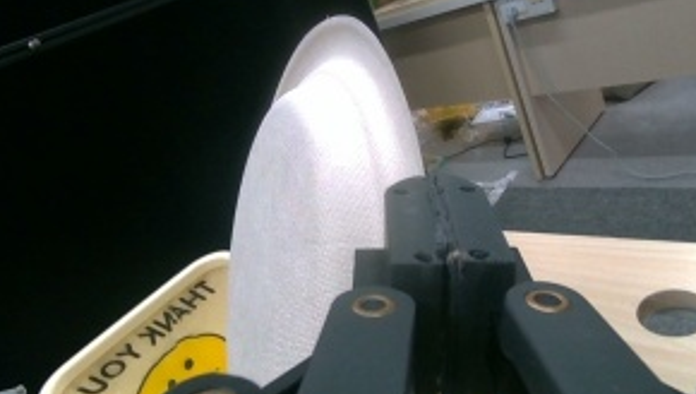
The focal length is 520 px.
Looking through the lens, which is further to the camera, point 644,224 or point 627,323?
point 644,224

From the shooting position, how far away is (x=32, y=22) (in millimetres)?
1198

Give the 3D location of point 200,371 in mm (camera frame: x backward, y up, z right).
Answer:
(-419, -136, -115)

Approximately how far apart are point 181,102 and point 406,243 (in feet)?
4.734

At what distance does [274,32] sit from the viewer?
1.599m

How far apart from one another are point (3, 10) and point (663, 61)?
1.636 m

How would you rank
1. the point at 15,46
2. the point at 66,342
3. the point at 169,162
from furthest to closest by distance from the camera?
1. the point at 169,162
2. the point at 66,342
3. the point at 15,46

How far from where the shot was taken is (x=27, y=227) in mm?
1216

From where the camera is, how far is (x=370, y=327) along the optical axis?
0.066 meters

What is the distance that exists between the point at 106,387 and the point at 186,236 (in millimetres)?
1115

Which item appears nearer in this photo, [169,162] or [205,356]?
[205,356]

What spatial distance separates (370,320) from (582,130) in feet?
6.944

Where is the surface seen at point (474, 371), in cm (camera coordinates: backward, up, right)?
(-8.2, -2.7, 2.0)

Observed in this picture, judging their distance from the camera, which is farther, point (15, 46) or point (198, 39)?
point (198, 39)

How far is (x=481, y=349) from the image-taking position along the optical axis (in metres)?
0.081

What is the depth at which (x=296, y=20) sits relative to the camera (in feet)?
5.019

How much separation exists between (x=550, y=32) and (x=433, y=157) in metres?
0.984

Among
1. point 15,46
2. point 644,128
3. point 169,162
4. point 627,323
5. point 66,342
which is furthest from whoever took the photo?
point 644,128

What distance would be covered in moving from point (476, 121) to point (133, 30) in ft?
5.179

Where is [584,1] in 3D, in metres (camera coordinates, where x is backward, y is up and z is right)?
(-1.417, 0.555, 0.670)

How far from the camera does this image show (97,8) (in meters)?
1.281

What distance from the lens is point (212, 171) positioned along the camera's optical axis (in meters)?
1.501

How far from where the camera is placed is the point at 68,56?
124.7 centimetres
